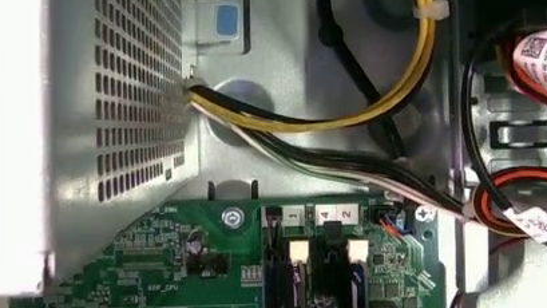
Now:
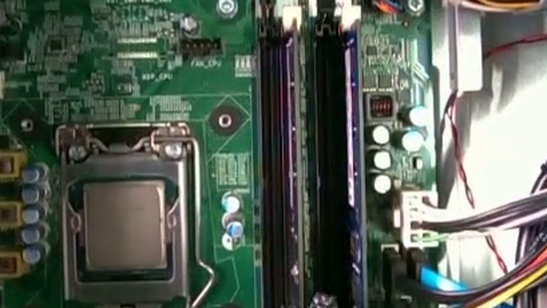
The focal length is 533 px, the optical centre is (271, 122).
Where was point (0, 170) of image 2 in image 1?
out of view
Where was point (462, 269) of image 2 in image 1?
out of view
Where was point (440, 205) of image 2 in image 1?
out of view
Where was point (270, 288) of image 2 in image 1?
out of view
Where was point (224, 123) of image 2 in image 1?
out of view
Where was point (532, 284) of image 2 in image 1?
out of view
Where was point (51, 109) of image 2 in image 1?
out of view
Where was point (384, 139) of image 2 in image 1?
out of view
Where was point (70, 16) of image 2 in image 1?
hidden
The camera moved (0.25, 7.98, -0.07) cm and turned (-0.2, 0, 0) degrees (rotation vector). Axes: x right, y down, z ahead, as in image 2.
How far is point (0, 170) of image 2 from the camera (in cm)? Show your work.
In image 1: out of view, so can't triangulate
Estimated depth: about 19.4 cm
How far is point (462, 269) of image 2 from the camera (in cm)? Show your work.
In image 1: out of view, so can't triangulate
Estimated depth: about 21.3 cm
